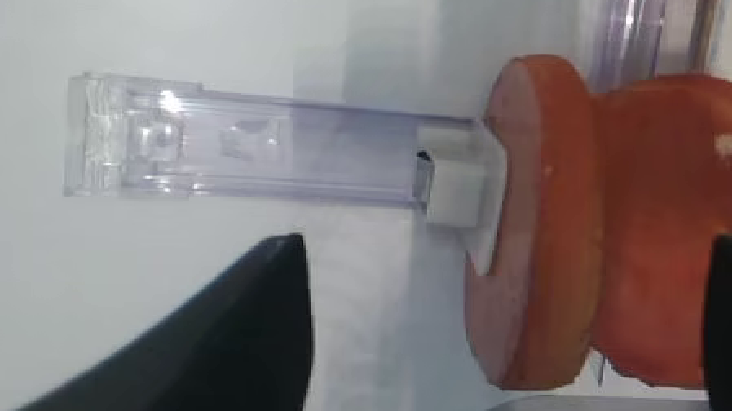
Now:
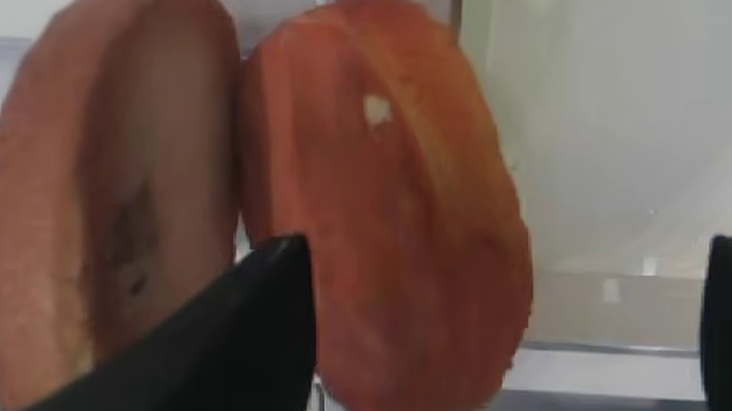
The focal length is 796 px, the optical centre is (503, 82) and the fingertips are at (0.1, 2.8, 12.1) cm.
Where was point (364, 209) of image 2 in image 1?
[708, 216]
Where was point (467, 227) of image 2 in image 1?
out of view
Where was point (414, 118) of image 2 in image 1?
out of view
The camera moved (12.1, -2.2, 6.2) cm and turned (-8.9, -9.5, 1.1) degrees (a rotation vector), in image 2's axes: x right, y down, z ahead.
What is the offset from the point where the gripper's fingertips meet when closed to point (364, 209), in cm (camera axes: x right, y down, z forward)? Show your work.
Same point in image 1: (708, 216)
Lens distortion: small
Without the rotation = (708, 216) rotated by (8.9, 9.5, -1.1) degrees = (854, 90)
Disparity in x = 854 - 364 = 490 px
Pixels from centre = 854 - 503 = 351 px
Depth = (focal length * move right - pixels from centre * move ahead) / disparity = (796 * 12.1 - 351 * 6.2) / 490 = (9631.6 - 2176.2) / 490 = 7455.4 / 490 = 15.2 cm
Right of the camera = (x - centre x) * depth / focal length = (364 - 503) * 15.2 / 796 = -2.7 cm
Down from the camera = (y - centre y) * depth / focal length = (209 - 82) * 15.2 / 796 = 2.4 cm
Offset = (right, down, depth) - fingertips = (-2.7, 2.4, 15.2) - (0.1, 2.8, 12.1) = (-2.8, -0.4, 3.1) cm
Between the fingers? no
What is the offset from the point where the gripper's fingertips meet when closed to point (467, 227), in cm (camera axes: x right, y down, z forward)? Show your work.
Same point in image 1: out of view, so can't triangulate
Depth ≈ 13.8 cm
Right of the camera = (x - centre x) * depth / focal length = (467 - 503) * 13.8 / 796 = -0.6 cm
Down from the camera = (y - centre y) * depth / focal length = (227 - 82) * 13.8 / 796 = 2.5 cm
Offset = (right, down, depth) - fingertips = (-0.6, 2.5, 13.8) - (0.1, 2.8, 12.1) = (-0.7, -0.3, 1.7) cm
Between the fingers? no
